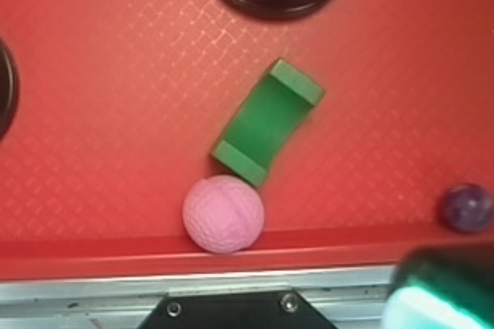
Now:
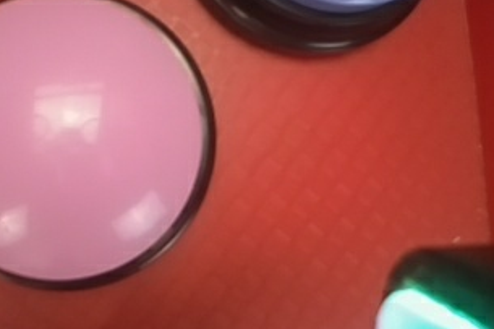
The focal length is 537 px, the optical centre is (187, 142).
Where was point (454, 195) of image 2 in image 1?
[493, 5]
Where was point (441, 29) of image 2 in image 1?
out of view
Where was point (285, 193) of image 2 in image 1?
out of view
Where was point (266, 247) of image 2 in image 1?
[379, 19]
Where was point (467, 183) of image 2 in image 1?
out of view
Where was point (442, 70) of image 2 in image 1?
out of view
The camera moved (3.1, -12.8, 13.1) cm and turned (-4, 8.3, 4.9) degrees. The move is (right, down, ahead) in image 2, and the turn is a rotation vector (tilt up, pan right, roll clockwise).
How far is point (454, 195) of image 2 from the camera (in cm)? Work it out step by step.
Same point in image 1: (493, 5)
Lens distortion: too large to triangulate
Depth by eye: about 17.6 cm
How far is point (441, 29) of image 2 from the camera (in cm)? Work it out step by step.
Same point in image 1: out of view, so can't triangulate
Depth by eye: about 17.5 cm
